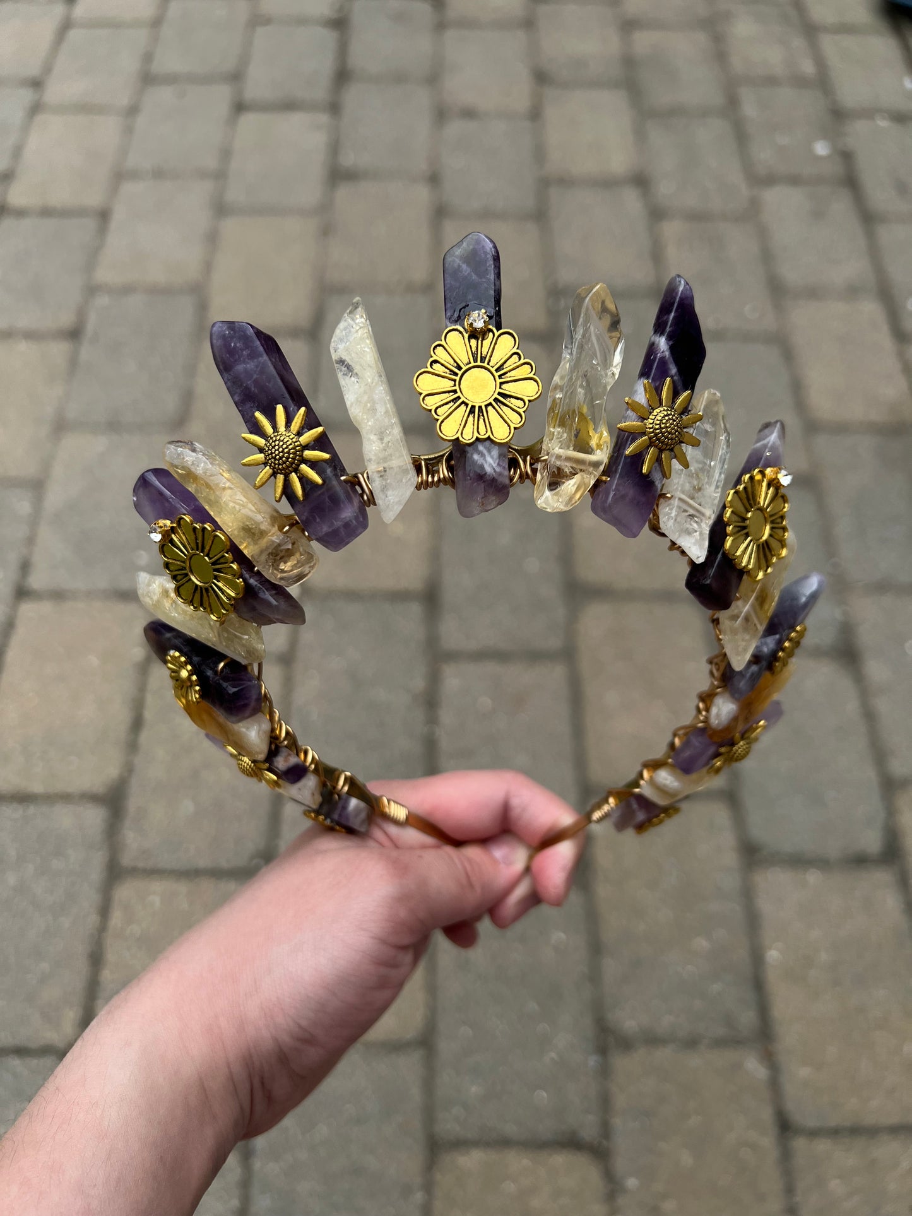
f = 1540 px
distance camera the gold flower charm seen at <477, 383>
[A] 21.5 cm [B] 40.1 cm
Answer: B
Is the amethyst crystal point seen at <464, 300> out past 30 cm from the camera?
[A] No [B] Yes
Answer: B
what is distance of the pale yellow crystal seen at <581, 402> to the camera
[A] 27.7 cm [B] 40.8 cm [C] 18.8 cm
Answer: B
Of the two, the spot at <552, 1003> and the spot at <494, 382>, which is closest to the camera?
[A] the spot at <494, 382> [B] the spot at <552, 1003>
Answer: A
Quick one: the spot at <5, 904> or the spot at <247, 1045>, which is farther out from the camera?
[A] the spot at <5, 904> [B] the spot at <247, 1045>
Answer: A
